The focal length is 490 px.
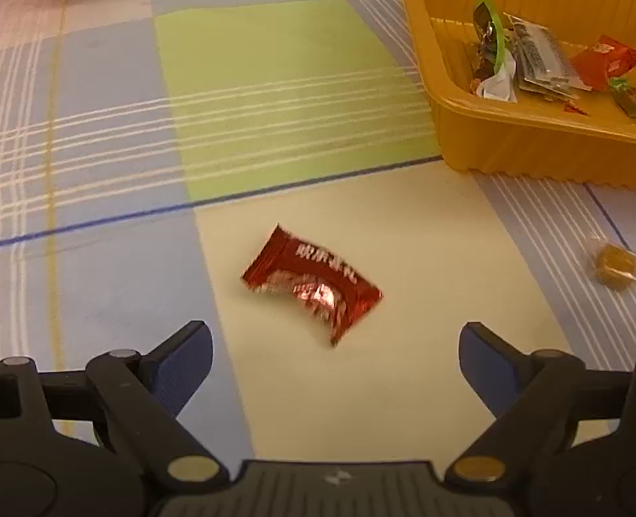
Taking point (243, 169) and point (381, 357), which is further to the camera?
point (243, 169)

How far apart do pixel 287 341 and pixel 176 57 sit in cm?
20.1

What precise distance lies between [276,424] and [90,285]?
0.331 feet

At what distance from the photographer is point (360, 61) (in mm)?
303

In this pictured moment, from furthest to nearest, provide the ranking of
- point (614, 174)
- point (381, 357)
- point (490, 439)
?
point (614, 174) → point (381, 357) → point (490, 439)

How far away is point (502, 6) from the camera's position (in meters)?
0.327

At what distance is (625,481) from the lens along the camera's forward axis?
0.053m

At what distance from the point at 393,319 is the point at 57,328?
14.6 cm

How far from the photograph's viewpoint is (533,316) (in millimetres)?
215

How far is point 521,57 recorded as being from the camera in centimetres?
29.9

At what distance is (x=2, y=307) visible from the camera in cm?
18.9

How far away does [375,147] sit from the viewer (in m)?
0.262

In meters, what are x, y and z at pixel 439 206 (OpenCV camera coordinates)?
(0.062, -0.026, 0.244)

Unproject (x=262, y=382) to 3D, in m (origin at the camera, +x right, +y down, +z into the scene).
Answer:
(-0.022, 0.049, 0.189)

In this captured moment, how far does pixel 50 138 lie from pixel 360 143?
178 millimetres

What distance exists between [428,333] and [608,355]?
0.095 metres

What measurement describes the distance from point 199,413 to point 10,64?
274mm

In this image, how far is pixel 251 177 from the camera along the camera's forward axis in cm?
24.2

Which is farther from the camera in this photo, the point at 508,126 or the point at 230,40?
the point at 230,40

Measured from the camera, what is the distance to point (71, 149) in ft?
0.786

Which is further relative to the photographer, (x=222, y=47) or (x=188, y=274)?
(x=222, y=47)

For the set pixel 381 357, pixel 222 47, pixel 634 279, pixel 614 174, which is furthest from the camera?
pixel 222 47

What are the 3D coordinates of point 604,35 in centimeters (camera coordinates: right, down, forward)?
(24.7, -18.7, 33.5)
